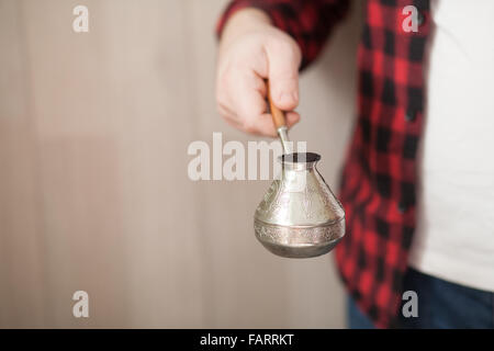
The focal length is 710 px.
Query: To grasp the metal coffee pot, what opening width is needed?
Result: Approx. 8.0 cm.
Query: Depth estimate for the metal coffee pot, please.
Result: Approx. 68.1 cm.
